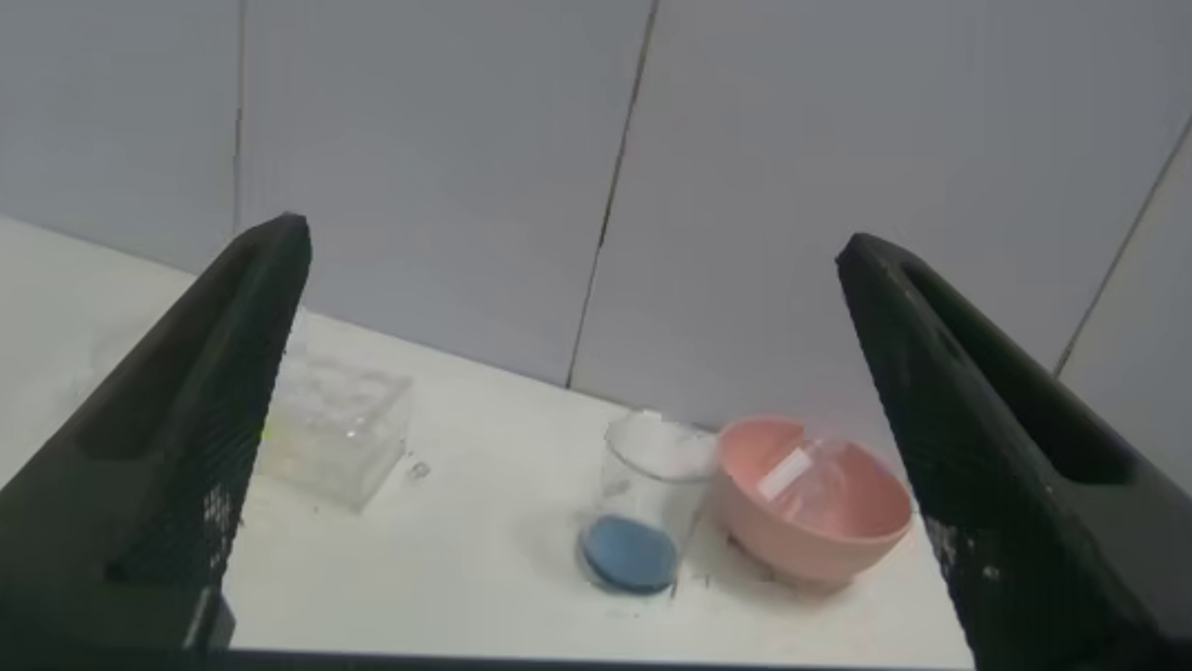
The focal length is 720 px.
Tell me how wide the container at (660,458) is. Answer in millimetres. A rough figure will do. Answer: 70 mm
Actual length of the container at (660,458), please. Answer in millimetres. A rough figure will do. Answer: 121 mm
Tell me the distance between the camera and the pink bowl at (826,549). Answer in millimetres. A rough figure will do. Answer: 488 mm
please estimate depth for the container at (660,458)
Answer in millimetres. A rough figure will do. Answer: 514 mm
